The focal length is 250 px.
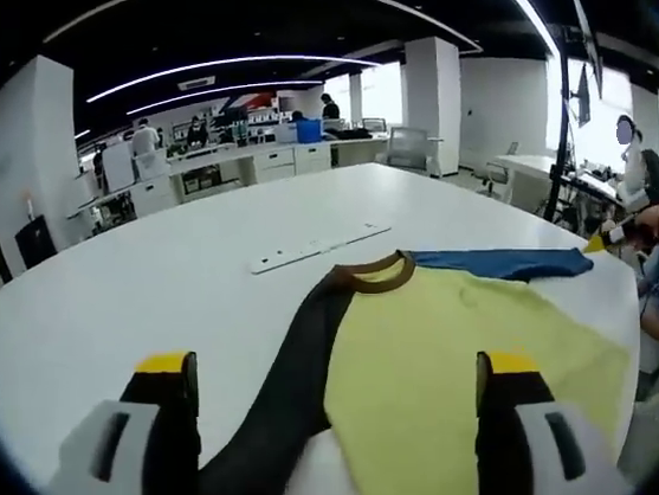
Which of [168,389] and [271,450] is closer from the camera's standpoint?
[168,389]

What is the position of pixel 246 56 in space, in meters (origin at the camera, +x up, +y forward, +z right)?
(3.604, 3.517, -1.577)

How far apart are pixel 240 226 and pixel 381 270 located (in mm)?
362

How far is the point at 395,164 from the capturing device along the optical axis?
269.2cm

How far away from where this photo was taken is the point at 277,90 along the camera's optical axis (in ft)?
18.810

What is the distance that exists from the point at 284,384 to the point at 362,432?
0.086 m

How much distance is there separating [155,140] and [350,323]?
404.7 centimetres

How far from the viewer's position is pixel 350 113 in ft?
19.883

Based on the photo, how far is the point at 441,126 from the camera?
12.016 feet

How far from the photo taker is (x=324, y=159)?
7.798 ft

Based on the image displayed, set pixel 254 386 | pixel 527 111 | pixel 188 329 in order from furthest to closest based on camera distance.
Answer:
pixel 527 111, pixel 188 329, pixel 254 386

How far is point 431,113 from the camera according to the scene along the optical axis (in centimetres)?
365.0

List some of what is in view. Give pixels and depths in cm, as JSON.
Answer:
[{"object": "collar", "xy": [376, 275], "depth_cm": 35.9}, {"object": "white strip", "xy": [317, 246], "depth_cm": 46.1}, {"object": "shirt", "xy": [441, 351], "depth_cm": 23.2}, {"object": "white table", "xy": [181, 280], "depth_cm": 39.0}]

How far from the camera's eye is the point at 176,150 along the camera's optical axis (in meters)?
3.773

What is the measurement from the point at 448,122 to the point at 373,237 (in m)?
4.415

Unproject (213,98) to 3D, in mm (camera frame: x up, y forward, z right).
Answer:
(3754, 5030, -2939)

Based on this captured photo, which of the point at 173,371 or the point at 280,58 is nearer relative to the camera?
the point at 173,371

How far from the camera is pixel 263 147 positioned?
8.048 feet
